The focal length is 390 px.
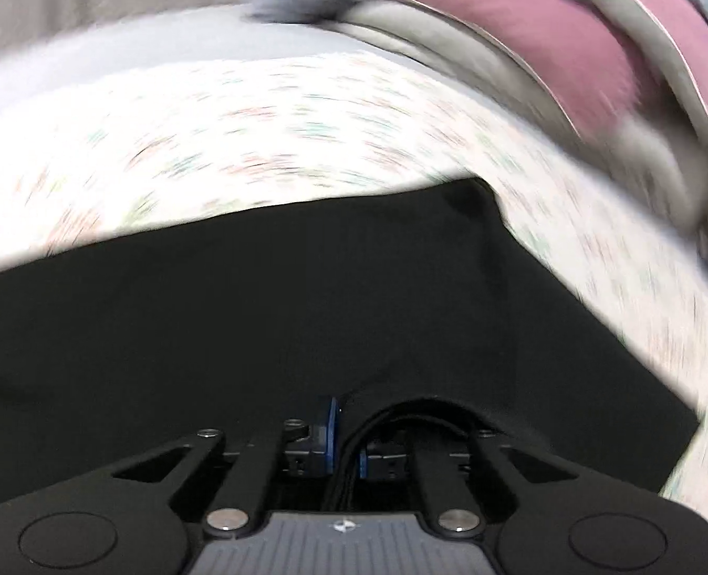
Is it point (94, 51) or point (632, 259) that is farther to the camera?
point (94, 51)

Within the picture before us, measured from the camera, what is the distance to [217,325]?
15.9cm

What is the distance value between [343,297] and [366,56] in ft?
1.73

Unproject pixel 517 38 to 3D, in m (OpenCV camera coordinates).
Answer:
(0.223, -0.345, 0.420)

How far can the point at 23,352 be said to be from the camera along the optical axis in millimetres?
132

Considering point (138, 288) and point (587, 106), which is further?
point (587, 106)

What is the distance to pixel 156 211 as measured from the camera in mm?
212

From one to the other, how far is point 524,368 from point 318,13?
0.87m

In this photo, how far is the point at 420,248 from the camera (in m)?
0.21

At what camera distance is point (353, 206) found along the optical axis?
0.23 m

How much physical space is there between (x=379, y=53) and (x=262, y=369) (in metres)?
0.63

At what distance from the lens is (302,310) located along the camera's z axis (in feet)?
0.56

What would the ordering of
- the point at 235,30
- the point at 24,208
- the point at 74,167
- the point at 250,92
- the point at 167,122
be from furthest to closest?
the point at 235,30 > the point at 250,92 > the point at 167,122 > the point at 74,167 > the point at 24,208

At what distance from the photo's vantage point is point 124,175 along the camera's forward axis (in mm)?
236

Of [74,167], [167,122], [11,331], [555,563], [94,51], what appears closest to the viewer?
[555,563]

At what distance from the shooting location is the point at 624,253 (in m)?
0.27

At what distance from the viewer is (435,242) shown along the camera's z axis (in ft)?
0.70

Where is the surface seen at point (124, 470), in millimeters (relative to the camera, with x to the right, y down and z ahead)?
(-51, 40, 68)

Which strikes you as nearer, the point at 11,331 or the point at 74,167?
the point at 11,331

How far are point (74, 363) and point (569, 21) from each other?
0.60m

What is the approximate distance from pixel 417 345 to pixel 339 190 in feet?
0.40

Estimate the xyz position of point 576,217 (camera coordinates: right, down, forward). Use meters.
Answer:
(0.186, -0.061, 0.286)

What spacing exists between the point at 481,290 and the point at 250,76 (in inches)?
14.88
